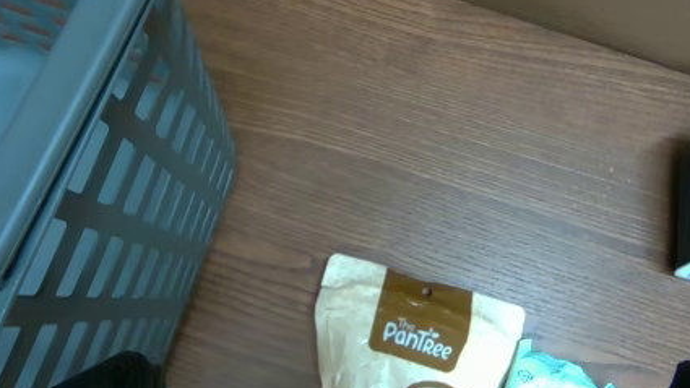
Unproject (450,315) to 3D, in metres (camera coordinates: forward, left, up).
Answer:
(0.376, -0.077, -0.088)

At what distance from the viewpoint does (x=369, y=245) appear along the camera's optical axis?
16.34 inches

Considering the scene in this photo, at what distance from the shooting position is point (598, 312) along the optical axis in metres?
0.391

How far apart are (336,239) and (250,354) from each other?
106mm

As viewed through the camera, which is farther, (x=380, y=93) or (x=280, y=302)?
(x=380, y=93)

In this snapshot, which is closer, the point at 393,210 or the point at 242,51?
the point at 393,210

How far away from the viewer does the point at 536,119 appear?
1.408 ft

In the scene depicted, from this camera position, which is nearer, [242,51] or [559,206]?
[559,206]

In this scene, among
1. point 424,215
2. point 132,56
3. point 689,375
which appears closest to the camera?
point 689,375

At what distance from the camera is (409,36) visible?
45.4cm

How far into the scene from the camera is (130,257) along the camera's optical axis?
267mm

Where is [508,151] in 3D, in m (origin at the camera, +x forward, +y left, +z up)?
(0.425, -0.136, 0.035)

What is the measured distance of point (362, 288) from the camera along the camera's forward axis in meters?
0.385

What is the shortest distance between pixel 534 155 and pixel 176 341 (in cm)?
31.6

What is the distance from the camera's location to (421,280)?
1.328 feet

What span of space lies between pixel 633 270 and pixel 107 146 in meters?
0.377

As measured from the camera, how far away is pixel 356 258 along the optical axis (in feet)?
1.323

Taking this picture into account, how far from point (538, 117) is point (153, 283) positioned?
31.6 centimetres

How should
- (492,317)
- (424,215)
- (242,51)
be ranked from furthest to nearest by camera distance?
(242,51) → (424,215) → (492,317)

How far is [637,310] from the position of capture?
1.274 ft

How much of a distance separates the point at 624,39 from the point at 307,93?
0.274 meters

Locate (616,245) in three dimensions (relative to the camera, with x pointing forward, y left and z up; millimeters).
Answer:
(401, -218, -42)

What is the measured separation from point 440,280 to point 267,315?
0.135 m
